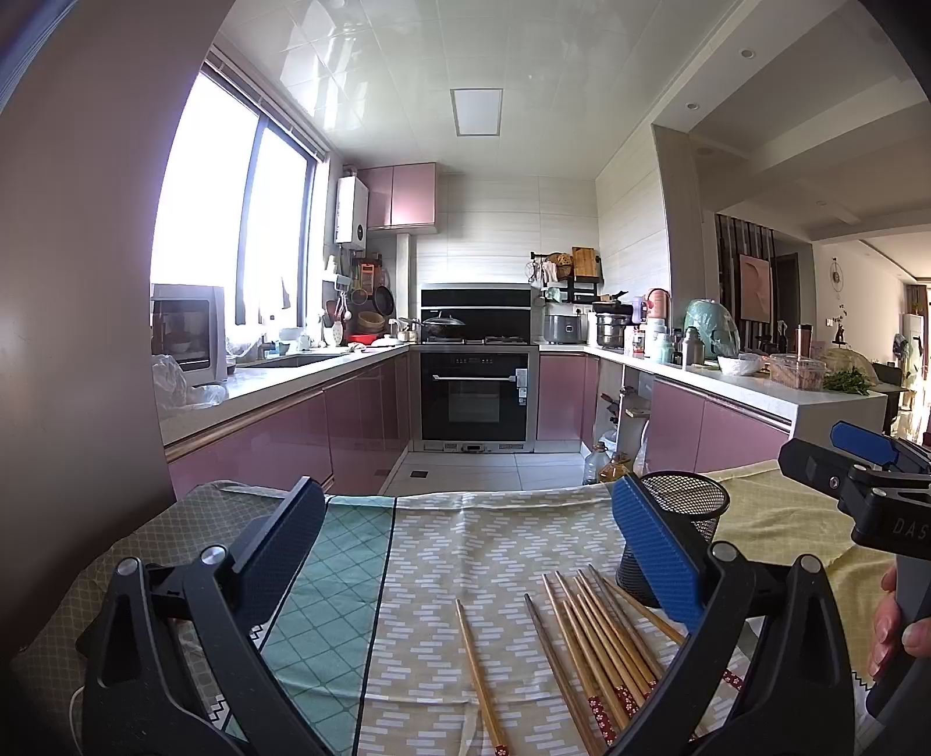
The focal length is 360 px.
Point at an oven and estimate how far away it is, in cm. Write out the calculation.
Position in the image: (476, 397)
Edge pixels: (413, 397), (536, 399)
Span in pixels = √((536 − 413)² + (399 − 397)²) = 123 px
Real span ≈ 87.9 cm
Distance = focal length × real span / span in pixels = 360 × 87.9 / 123 = 257.3 cm
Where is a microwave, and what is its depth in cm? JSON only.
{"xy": [189, 332], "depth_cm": 64.8}
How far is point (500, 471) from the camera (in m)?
2.285
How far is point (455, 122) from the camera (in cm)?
193.4
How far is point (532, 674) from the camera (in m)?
0.179
